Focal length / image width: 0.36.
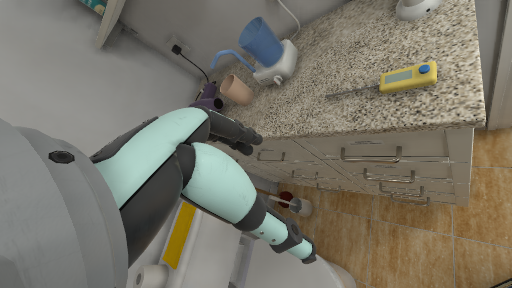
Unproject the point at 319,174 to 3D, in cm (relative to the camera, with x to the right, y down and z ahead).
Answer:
(28.0, 13.5, 87.5)

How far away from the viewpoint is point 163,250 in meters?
0.916

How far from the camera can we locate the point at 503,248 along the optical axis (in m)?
0.731

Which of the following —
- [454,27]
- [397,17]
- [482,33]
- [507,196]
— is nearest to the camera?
[454,27]

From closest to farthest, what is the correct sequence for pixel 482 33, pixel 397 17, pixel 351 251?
1. pixel 397 17
2. pixel 482 33
3. pixel 351 251

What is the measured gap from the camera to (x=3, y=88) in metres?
0.630

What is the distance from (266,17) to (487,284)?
123.3cm

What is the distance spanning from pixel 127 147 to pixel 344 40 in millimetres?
566

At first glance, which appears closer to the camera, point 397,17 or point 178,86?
point 397,17

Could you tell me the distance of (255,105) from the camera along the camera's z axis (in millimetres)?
650

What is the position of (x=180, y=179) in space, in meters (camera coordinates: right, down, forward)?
(-0.027, 0.013, 0.070)

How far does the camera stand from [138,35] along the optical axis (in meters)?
0.881

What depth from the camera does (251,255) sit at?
96.2 centimetres

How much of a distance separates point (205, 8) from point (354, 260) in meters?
1.309

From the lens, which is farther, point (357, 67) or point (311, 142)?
point (311, 142)

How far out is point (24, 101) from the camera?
65.9cm

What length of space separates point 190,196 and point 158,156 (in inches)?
0.81

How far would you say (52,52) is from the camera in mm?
709

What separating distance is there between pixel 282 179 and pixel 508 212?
3.074 feet

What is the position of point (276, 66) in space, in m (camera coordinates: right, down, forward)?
(0.058, -0.217, 0.556)

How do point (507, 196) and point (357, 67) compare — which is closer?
point (357, 67)

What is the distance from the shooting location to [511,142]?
816mm

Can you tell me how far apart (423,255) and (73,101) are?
1.560 m
